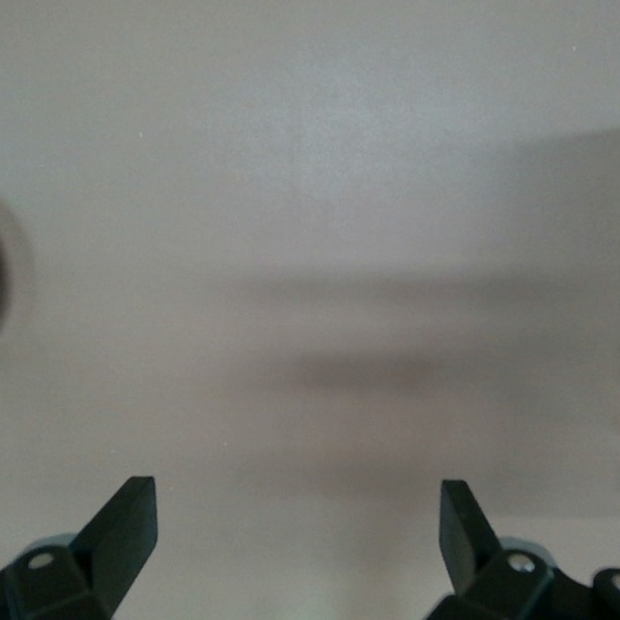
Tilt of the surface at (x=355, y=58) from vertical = 90 deg
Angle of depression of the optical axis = 76 deg
